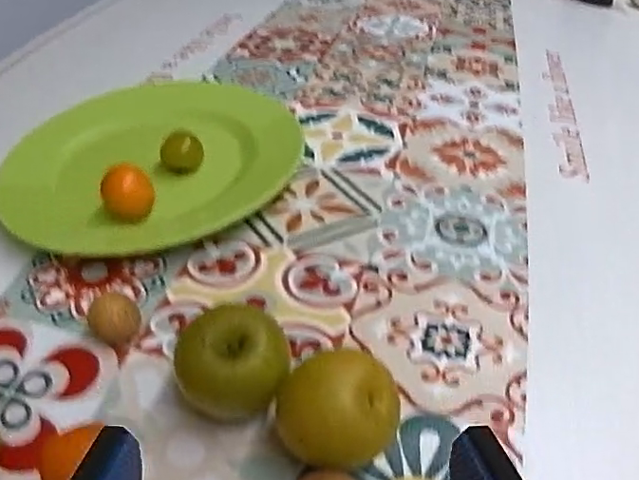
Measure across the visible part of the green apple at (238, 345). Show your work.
Real size ≈ 4.8 cm
Opposite edges: (200, 411), (260, 309)
Size in pixels = √((260 − 200)² + (411 − 309)²) = 118 px
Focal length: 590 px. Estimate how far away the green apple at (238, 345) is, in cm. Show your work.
Distance from the camera = focal length × real size / size in pixels = 590 × 4.8 / 118 = 24.0 cm
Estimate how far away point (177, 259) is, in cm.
33.3
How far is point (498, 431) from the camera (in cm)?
24.3
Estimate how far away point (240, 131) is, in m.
0.42
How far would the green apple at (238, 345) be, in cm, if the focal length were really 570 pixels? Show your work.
Distance from the camera = focal length × real size / size in pixels = 570 × 4.8 / 118 = 23.2 cm
